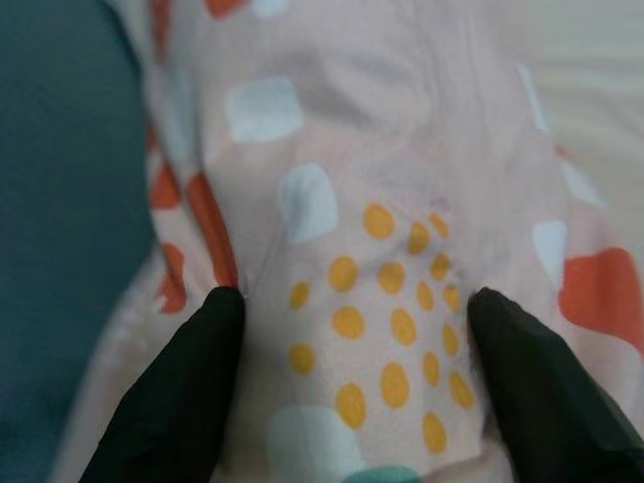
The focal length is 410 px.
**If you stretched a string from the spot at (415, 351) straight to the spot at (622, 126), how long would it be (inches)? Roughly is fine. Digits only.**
16

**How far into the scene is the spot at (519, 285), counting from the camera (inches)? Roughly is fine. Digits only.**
4

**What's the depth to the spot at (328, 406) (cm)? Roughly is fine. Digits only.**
7

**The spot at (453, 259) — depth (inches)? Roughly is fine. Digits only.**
4

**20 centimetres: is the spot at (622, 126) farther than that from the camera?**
Yes.

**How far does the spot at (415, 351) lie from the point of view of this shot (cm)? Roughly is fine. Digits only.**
8

